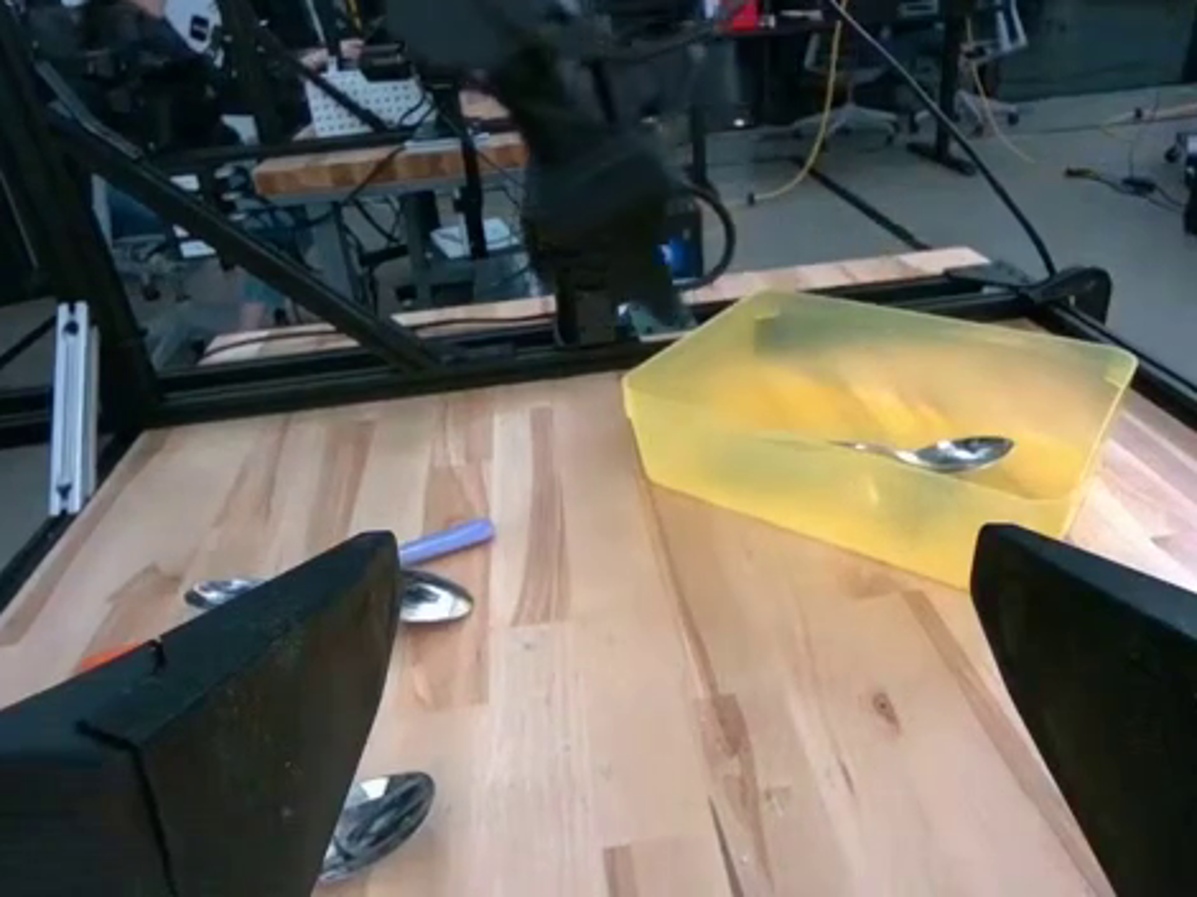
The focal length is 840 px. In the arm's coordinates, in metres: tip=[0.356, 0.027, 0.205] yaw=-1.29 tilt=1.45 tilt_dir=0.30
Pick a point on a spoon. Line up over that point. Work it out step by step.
Spoon: pixel (956, 454)
Going straight down, the gripper lands: below the image
Offset right in the image ≈ 0.158 m
Offset up in the image ≈ 0.346 m
Image right, in the arm's axes = (cos(yaw), sin(yaw)) = (cos(-1.29), sin(-1.29)) = (0.277, -0.961)
Image up, in the arm's axes = (-sin(yaw), cos(yaw)) = (0.961, 0.277)
Move = offset right · image right + offset up · image up = 0.158 · (0.277, -0.961) + 0.346 · (0.961, 0.277) = (0.376, -0.056) m
New position = tip + move = (0.356, 0.027) + (0.376, -0.056) = (0.732, -0.029) m
Length of the move = √(0.376² + (-0.056)²) = 0.380 m
Lined up before moving (within 0.02 m)? 0.380 ≥ 0.02, so no
